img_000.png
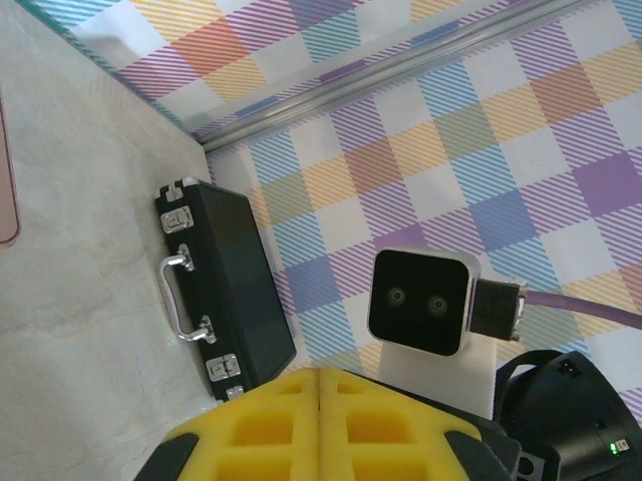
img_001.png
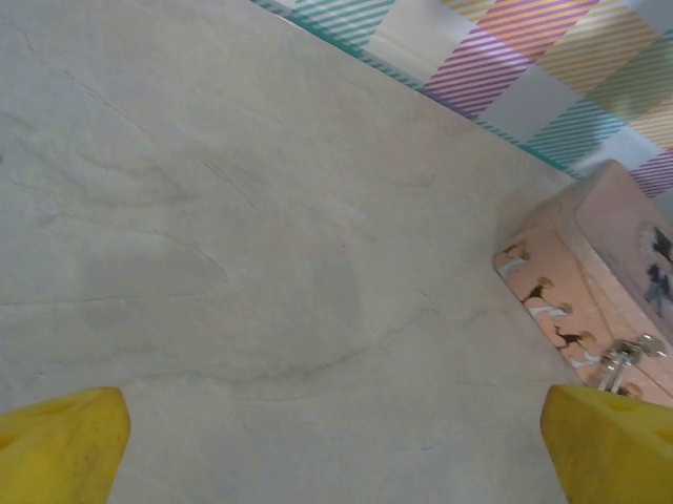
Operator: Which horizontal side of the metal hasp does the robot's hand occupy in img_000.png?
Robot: right
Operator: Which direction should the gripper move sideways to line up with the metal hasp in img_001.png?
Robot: right
